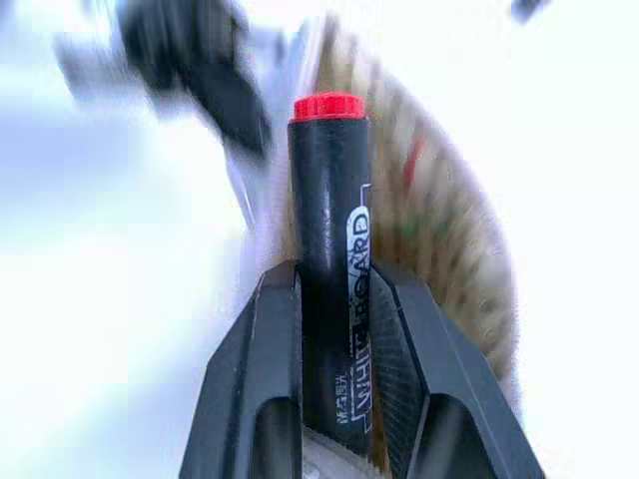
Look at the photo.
the surface at <331, 141> ↔ the surface at <391, 396> distance (inches) = 2.1
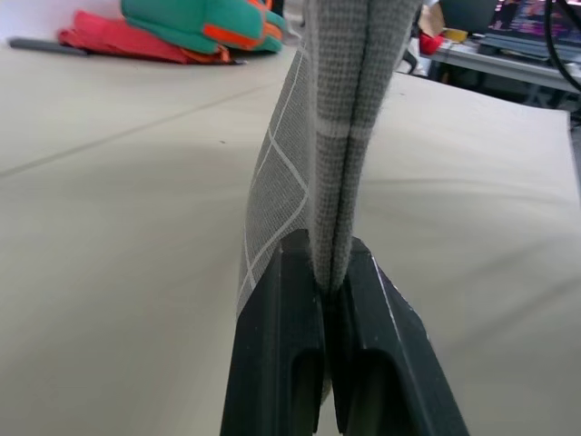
the surface at <295, 204> ↔ the surface at <195, 104> distance (inches) = 13.6
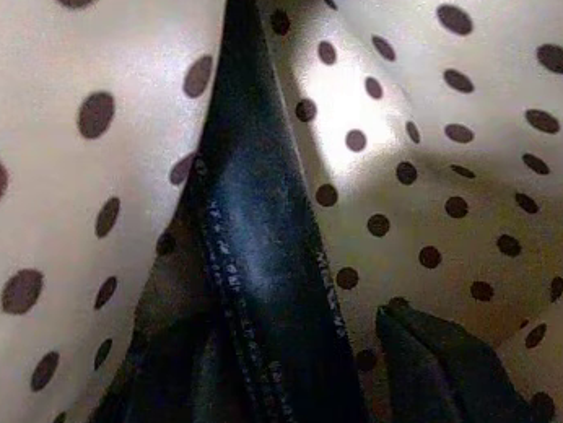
the surface at <54, 171> ↔ the surface at <174, 121> distance (inches) = 0.6
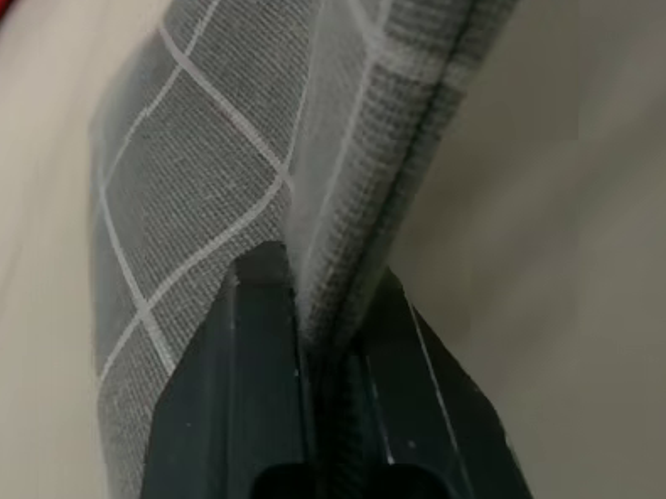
the surface at <196, 253> ↔ the surface at <184, 292> distance (inches) = 0.3
